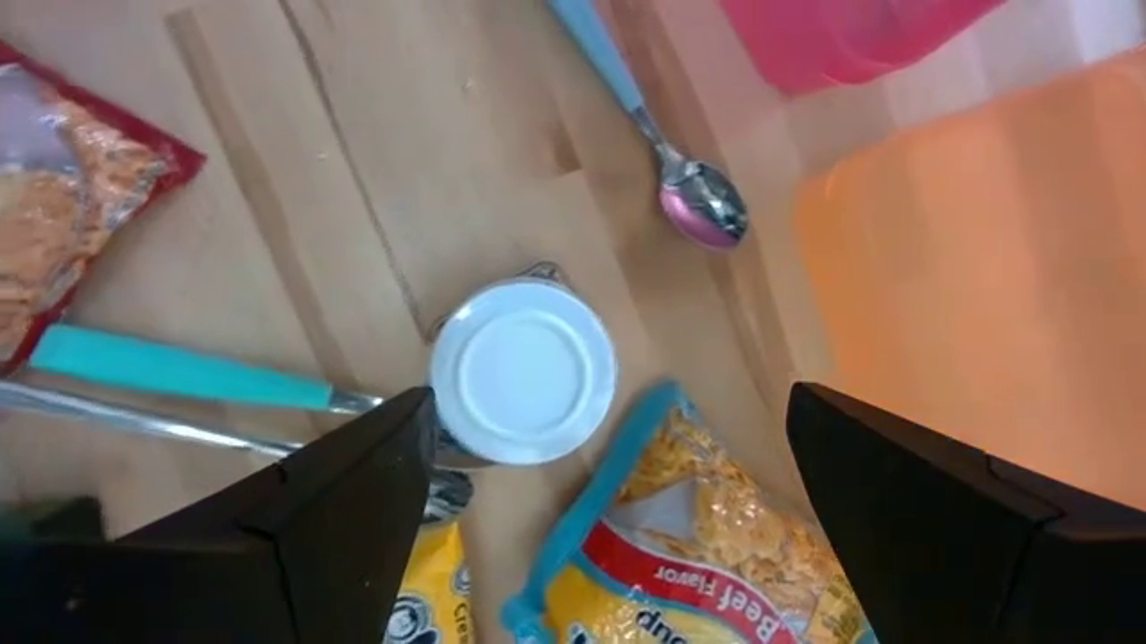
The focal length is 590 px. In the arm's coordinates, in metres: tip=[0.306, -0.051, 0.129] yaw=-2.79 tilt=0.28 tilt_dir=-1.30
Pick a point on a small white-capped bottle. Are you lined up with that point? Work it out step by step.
Small white-capped bottle: pixel (523, 378)
Where the gripper would land: (610, 384)
Gap right in the picture ≈ -0.021 m
Gap up in the picture ≈ 0.001 m
Picture right, in the arm's axes = (cos(yaw), sin(yaw)) = (cos(-2.79), sin(-2.79)) = (-0.939, -0.344)
Picture up, in the arm's axes = (-sin(yaw), cos(yaw)) = (0.344, -0.939)
Move = gap right · picture right + gap up · picture up = -0.021 · (-0.939, -0.344) + 0.001 · (0.344, -0.939) = (0.020, 0.006) m
Target = tip + move = (0.306, -0.051) + (0.020, 0.006) = (0.326, -0.045) m
Distance to move = √(0.020² + 0.006²) = 0.021 m
Lined up (within 0.02 m)? 0.021 ≥ 0.02, so no
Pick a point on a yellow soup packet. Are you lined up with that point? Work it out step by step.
Yellow soup packet: pixel (708, 539)
Where the gripper would land: (610, 384)
Gap right in the picture ≈ 0.044 m
Gap up in the picture ≈ -0.074 m
Picture right, in the arm's axes = (cos(yaw), sin(yaw)) = (cos(-2.79), sin(-2.79)) = (-0.939, -0.344)
Picture up, in the arm's axes = (-sin(yaw), cos(yaw)) = (0.344, -0.939)
Move = gap right · picture right + gap up · picture up = 0.044 · (-0.939, -0.344) + (-0.074) · (0.344, -0.939) = (-0.067, 0.054) m
Target = tip + move = (0.306, -0.051) + (-0.067, 0.054) = (0.239, 0.003) m
Distance to move = √((-0.067)² + 0.054²) = 0.086 m
Lined up (within 0.02 m)? 0.086 ≥ 0.02, so no
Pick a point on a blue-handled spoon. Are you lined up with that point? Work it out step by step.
Blue-handled spoon: pixel (699, 201)
Where the gripper would land: (610, 384)
Gap right in the picture ≈ 0.044 m
Gap up in the picture ≈ 0.055 m
Picture right, in the arm's axes = (cos(yaw), sin(yaw)) = (cos(-2.79), sin(-2.79)) = (-0.939, -0.344)
Picture up, in the arm's axes = (-sin(yaw), cos(yaw)) = (0.344, -0.939)
Move = gap right · picture right + gap up · picture up = 0.044 · (-0.939, -0.344) + 0.055 · (0.344, -0.939) = (-0.022, -0.067) m
Target = tip + move = (0.306, -0.051) + (-0.022, -0.067) = (0.284, -0.118) m
Distance to move = √((-0.022)² + (-0.067)²) = 0.071 m
Lined up (within 0.02 m)? 0.071 ≥ 0.02, so no
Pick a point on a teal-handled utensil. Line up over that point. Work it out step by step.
Teal-handled utensil: pixel (171, 374)
Where the gripper would land: (610, 384)
Gap right in the picture ≈ -0.163 m
Gap up in the picture ≈ -0.014 m
Picture right, in the arm's axes = (cos(yaw), sin(yaw)) = (cos(-2.79), sin(-2.79)) = (-0.939, -0.344)
Picture up, in the arm's axes = (-sin(yaw), cos(yaw)) = (0.344, -0.939)
Move = gap right · picture right + gap up · picture up = -0.163 · (-0.939, -0.344) + (-0.014) · (0.344, -0.939) = (0.148, 0.069) m
Target = tip + move = (0.306, -0.051) + (0.148, 0.069) = (0.454, 0.018) m
Distance to move = √(0.148² + 0.069²) = 0.163 m
Already lined up (within 0.02 m)? 0.163 ≥ 0.02, so no
